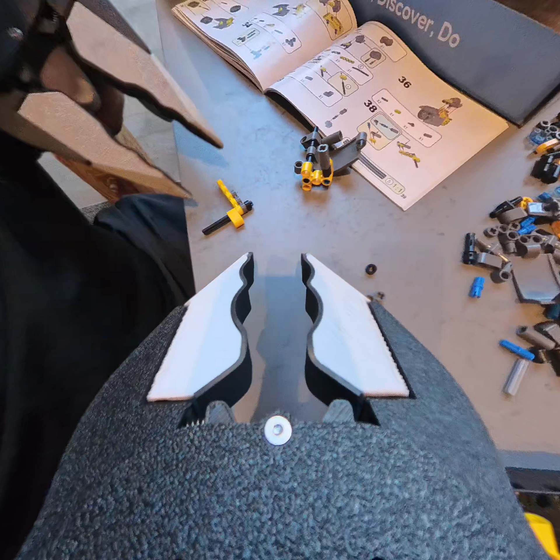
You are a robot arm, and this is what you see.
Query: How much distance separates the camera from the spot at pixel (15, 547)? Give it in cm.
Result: 14.2 centimeters.
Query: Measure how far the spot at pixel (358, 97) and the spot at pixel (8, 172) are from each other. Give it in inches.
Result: 12.3 inches.
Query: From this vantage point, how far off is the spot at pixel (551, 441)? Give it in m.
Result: 0.134 meters.
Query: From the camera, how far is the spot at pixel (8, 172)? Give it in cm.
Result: 20.3 centimeters.
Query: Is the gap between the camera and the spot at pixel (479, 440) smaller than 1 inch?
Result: No.
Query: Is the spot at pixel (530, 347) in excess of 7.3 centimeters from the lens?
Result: Yes.
